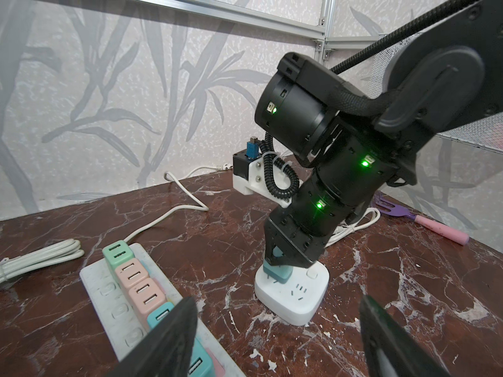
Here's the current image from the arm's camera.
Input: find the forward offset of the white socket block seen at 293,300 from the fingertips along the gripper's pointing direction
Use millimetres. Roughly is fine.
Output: 133 mm.
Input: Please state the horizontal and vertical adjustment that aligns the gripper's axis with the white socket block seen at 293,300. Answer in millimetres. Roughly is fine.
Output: 22 mm right and 172 mm down.
